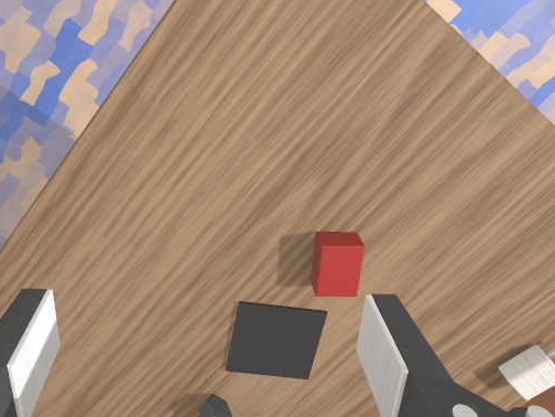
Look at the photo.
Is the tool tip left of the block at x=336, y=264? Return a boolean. True
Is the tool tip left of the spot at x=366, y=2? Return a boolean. True
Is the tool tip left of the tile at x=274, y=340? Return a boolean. True
